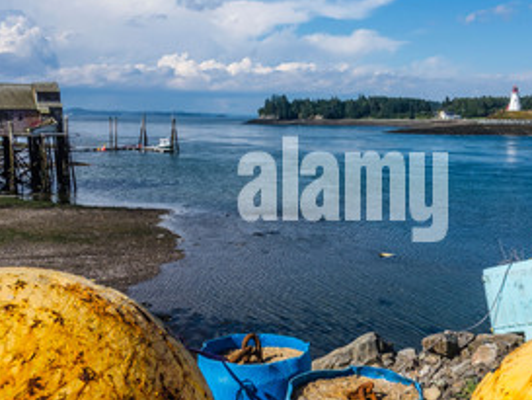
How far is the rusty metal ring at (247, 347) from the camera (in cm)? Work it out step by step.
Edges: (226, 355), (263, 355)
Real size ~ 31.3 cm
Size in pixels = 263 - 226 = 37 px
Focal length ~ 570 px
Depth = focal length * real size / size in pixels = 570 * 31.3 / 37 = 482.2 cm
